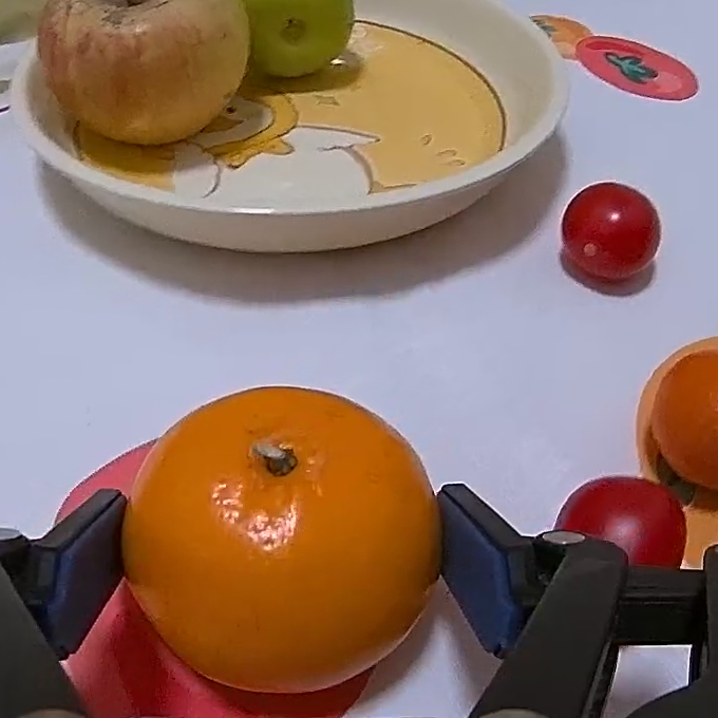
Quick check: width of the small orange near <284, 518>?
56 millimetres

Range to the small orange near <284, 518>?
124 millimetres

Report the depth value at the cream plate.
303 millimetres

